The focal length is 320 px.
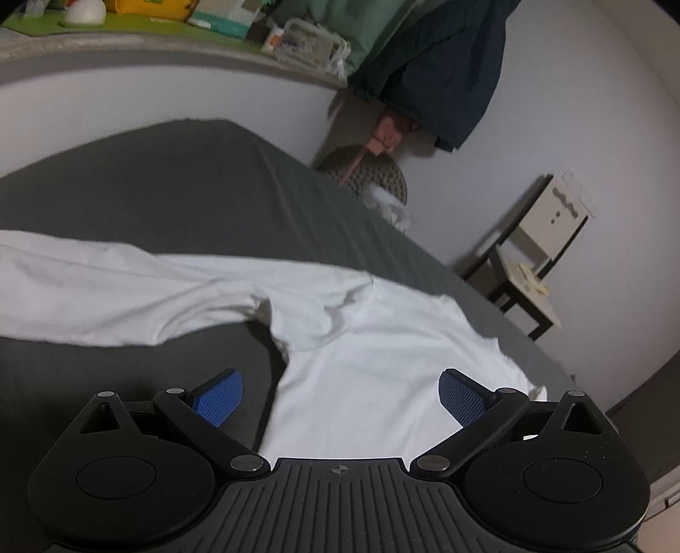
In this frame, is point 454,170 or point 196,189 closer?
point 196,189

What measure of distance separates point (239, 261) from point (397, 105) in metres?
1.092

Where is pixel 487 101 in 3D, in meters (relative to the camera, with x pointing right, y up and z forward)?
(0.642, 0.820, 1.065)

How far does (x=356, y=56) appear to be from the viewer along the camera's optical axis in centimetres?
95.8

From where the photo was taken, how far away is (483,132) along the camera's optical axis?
1415mm

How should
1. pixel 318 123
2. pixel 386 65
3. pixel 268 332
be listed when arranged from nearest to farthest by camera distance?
pixel 268 332, pixel 386 65, pixel 318 123

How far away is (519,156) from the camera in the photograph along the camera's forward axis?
143.0 cm

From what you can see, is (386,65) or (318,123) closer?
(386,65)

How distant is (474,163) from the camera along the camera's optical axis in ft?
4.985

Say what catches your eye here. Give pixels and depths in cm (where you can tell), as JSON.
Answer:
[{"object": "cluttered shelf", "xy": [169, 25]}, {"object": "round woven stool", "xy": [378, 176], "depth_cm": 158.6}, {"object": "white long-sleeved shirt", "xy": [374, 340], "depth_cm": 35.1}, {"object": "small dark-framed chair", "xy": [531, 264], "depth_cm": 168.2}, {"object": "dark grey bed", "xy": [169, 187], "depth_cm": 34.9}]

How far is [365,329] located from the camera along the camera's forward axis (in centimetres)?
35.5

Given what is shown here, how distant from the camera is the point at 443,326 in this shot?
44.1 cm

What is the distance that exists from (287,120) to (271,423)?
957 millimetres

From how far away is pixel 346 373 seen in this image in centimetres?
30.3

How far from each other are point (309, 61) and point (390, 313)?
3.269 feet

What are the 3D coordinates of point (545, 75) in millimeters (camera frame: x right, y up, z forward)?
(1119, 1168, 1127)

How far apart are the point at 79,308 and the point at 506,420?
0.279m

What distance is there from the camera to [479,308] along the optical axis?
57.4 cm
